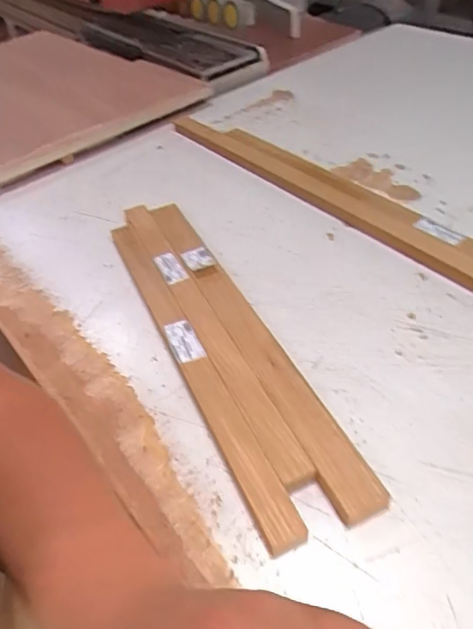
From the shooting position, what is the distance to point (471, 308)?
55.4 centimetres

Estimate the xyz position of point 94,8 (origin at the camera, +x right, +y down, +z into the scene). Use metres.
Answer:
(-0.435, -0.936, 1.507)

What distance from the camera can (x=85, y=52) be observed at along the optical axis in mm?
1359

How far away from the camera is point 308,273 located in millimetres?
607

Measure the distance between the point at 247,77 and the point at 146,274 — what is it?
681 mm

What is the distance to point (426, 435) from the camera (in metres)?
0.44

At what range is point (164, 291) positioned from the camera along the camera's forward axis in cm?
57.2

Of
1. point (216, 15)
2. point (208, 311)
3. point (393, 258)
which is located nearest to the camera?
point (208, 311)

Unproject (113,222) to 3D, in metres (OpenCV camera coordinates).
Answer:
(-0.178, -0.134, 0.704)

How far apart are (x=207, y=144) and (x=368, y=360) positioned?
50.5cm

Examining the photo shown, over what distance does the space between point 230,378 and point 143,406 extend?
9.2 cm

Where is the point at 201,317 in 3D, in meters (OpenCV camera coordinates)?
(-0.038, 0.003, 0.533)

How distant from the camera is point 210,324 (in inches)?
20.60

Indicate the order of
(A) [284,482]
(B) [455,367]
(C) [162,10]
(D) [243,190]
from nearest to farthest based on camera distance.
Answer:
(A) [284,482] < (B) [455,367] < (D) [243,190] < (C) [162,10]

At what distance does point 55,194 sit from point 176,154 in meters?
0.22

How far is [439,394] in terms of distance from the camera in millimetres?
469

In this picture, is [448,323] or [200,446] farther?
[448,323]

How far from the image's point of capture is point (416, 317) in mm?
538

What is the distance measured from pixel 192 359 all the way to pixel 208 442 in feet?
0.30

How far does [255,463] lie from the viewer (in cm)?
41.7

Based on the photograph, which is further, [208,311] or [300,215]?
[300,215]

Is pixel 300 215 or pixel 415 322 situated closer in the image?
pixel 415 322

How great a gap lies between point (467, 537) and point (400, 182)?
55.7 centimetres
